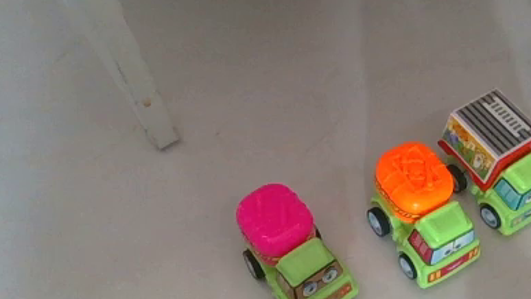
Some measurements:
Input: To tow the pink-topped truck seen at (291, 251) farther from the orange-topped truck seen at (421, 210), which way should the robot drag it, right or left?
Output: Left
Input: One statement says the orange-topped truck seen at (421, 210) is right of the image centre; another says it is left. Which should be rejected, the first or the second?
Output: The second
